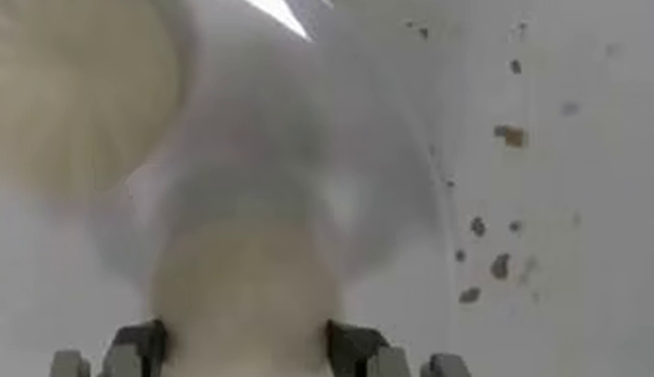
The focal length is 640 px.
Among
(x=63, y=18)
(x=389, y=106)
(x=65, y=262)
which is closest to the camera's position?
(x=63, y=18)

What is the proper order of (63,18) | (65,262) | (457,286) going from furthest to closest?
(457,286) > (65,262) > (63,18)

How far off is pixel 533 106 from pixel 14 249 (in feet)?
0.73

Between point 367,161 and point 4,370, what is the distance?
160 millimetres

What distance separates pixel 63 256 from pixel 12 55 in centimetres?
7.7

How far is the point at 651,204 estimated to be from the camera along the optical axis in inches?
12.31

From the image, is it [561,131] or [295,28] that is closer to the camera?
[295,28]

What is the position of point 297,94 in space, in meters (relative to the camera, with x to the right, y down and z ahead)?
(-0.012, -0.036, 0.250)

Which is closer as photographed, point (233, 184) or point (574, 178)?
point (233, 184)

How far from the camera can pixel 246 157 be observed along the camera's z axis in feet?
0.82

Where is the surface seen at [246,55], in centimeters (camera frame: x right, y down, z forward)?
(-3.1, -5.1, 24.3)

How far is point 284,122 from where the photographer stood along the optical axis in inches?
9.88

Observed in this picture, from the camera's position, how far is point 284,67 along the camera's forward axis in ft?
0.81

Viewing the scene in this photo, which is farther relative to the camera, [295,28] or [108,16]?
[295,28]

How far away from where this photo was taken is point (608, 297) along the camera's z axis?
307 millimetres

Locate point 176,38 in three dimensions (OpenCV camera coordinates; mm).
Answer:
(-57, -57, 235)

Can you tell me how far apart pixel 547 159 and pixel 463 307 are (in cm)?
7.4

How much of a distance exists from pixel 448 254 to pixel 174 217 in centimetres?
11.0

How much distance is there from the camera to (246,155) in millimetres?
249

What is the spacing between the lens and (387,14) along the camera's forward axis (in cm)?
27.2

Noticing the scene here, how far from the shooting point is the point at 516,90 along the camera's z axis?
29.1cm

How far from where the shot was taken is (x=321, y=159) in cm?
25.6

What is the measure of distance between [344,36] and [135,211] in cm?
10.4
